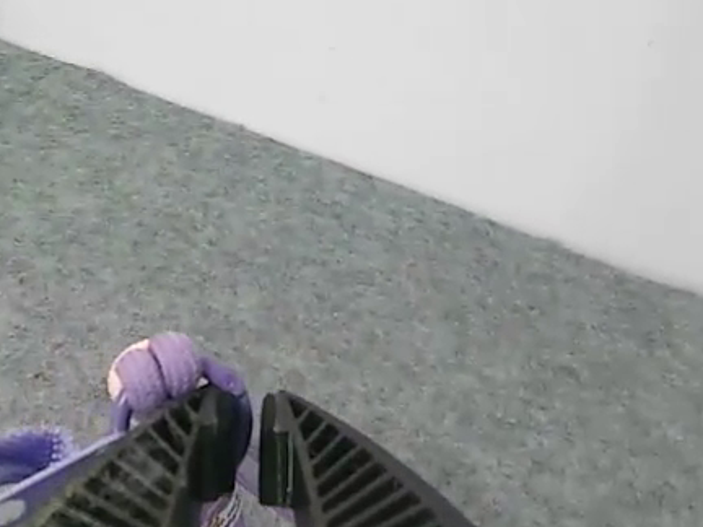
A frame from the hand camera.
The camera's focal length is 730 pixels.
<question>How much distance lies between the point at (406, 139) and the point at (529, 357), point to point, in m? Tell me briefly.</question>
<answer>Estimated: 0.151 m.</answer>
<question>Which of the point at (178, 477) and the point at (607, 212) is at the greater distance from the camera? Tell me briefly.</question>
<answer>I think the point at (607, 212).</answer>
<question>Which of these is closer to the viewer: the point at (326, 492) or the point at (573, 361)? Tell me briefly.</question>
<answer>The point at (326, 492), it seems.</answer>
<question>need distance the point at (607, 212) to the point at (178, 477)
(Unit: m) Tell me briefly.</question>
<answer>Straight line: 0.380 m.</answer>
<question>depth of the point at (406, 139)
(Unit: m) Tell me briefly.</question>
<answer>Approximately 0.443 m.</answer>
